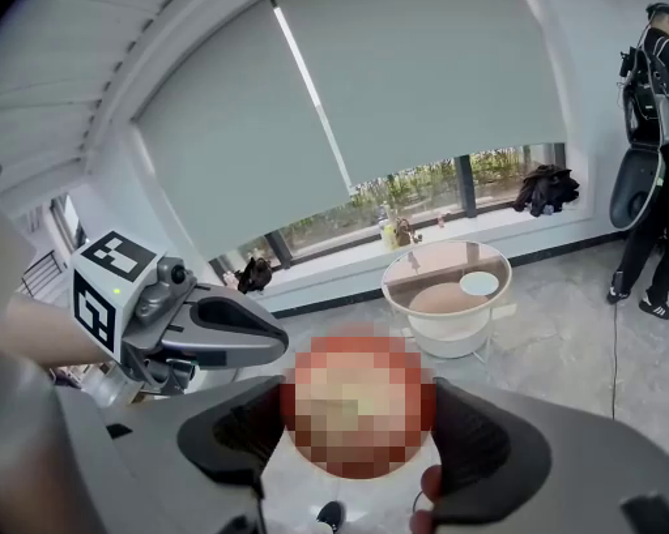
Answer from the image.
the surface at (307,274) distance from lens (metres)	1.72
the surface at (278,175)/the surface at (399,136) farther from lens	surface at (278,175)
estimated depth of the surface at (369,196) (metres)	1.62
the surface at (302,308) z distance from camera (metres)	1.93
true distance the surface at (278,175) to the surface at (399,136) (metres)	0.97
